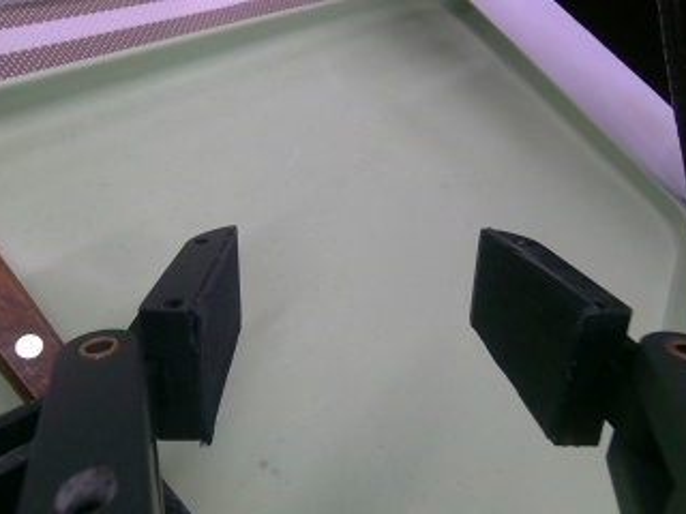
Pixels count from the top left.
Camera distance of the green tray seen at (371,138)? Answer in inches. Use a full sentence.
The depth of the green tray seen at (371,138) is 9.0 inches.

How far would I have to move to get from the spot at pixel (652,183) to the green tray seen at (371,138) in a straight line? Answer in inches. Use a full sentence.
The spot at pixel (652,183) and the green tray seen at (371,138) sit about 9.2 inches from each other.

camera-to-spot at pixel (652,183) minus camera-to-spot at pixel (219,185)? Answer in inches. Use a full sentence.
The depth of the spot at pixel (652,183) exceeds that of the spot at pixel (219,185) by 6.8 inches.

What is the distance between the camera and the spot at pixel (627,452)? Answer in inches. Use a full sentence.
The z-distance from the camera to the spot at pixel (627,452) is 2.8 inches.

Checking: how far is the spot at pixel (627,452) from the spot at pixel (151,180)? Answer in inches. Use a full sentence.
Measured point to point, the spot at pixel (627,452) and the spot at pixel (151,180) are 5.8 inches apart.

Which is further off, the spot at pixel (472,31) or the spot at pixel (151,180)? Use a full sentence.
Seen from the camera, of the spot at pixel (472,31) and the spot at pixel (151,180) the further one is the spot at pixel (472,31).

